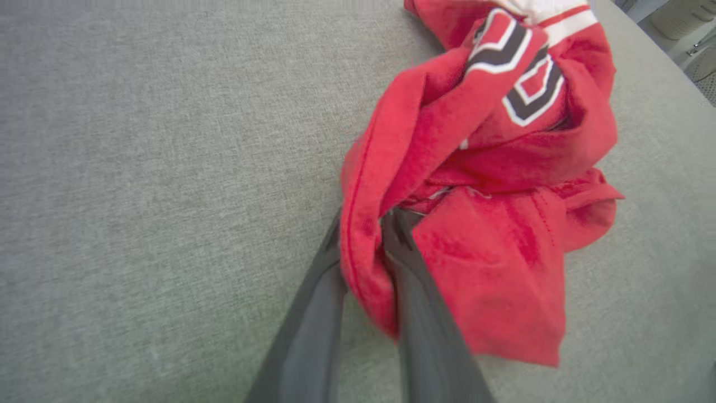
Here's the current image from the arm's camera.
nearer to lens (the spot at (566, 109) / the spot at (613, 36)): The spot at (566, 109)
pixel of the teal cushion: No teal cushion in this image
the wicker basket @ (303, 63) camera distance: Not in frame
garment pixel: (492, 168)
